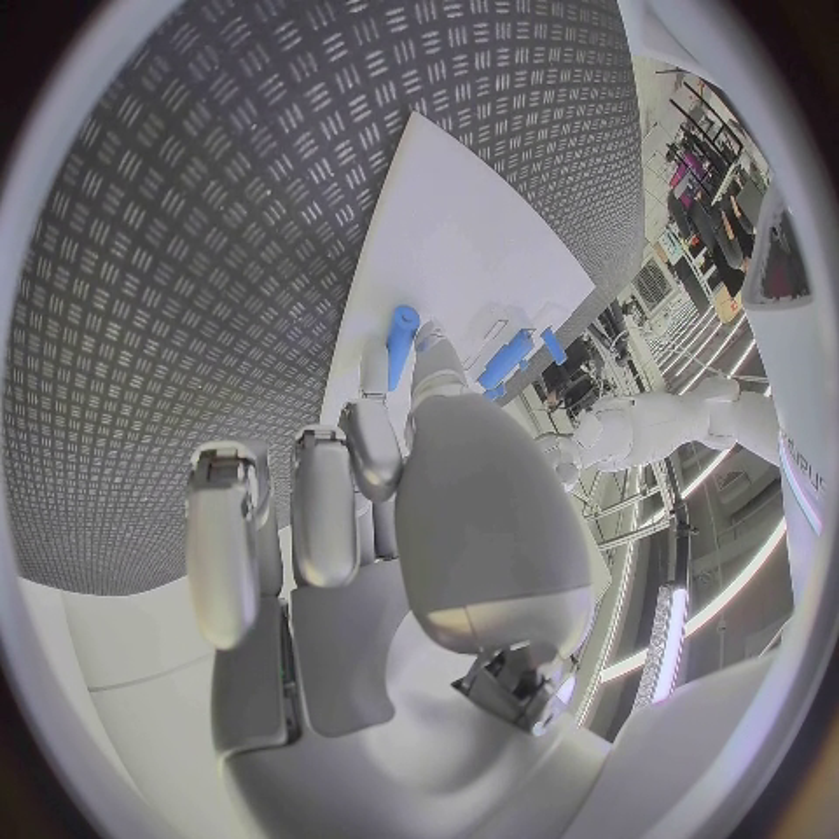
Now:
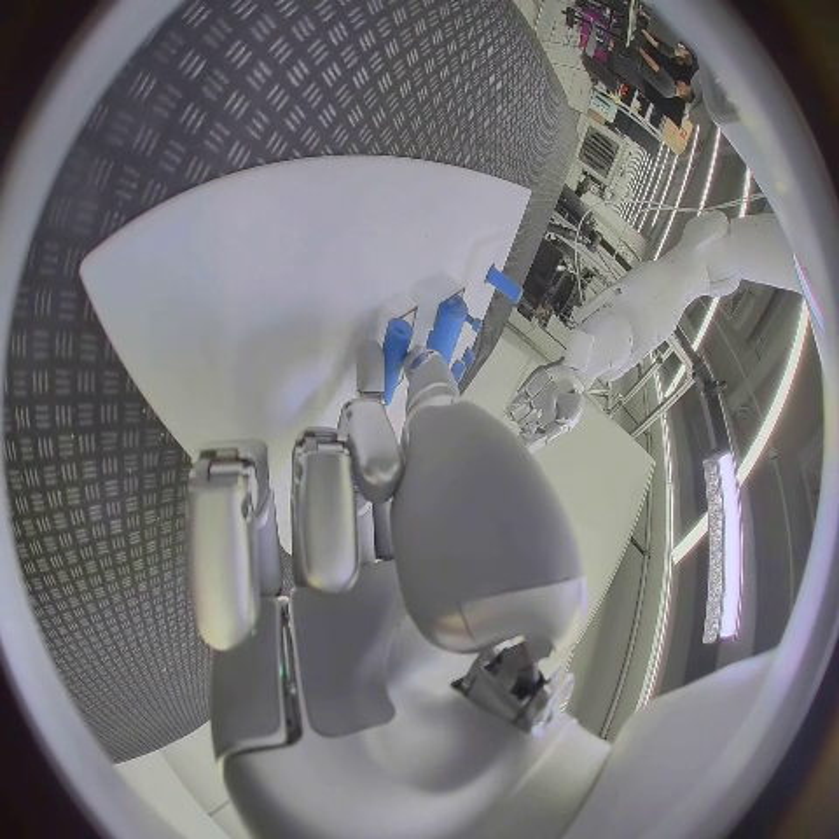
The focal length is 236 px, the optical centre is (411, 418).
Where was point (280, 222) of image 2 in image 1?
[498, 209]
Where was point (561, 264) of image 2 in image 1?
[585, 366]
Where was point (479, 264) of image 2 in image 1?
[545, 320]
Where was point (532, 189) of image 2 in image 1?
[594, 288]
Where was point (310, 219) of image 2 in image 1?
[507, 220]
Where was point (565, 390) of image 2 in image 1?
[566, 461]
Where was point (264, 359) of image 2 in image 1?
[442, 274]
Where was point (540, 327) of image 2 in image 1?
[547, 412]
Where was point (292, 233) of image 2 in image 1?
[498, 220]
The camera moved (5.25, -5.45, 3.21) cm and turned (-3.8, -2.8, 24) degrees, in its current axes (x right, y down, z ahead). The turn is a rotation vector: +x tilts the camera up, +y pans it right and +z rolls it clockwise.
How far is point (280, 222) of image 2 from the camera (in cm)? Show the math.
Match in image 1: (498, 209)
Lens distortion: too large to triangulate
Depth ≈ 6.0 cm
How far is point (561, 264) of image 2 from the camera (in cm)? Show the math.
Match in image 1: (585, 366)
Lens distortion: too large to triangulate
Depth ≈ 137.7 cm
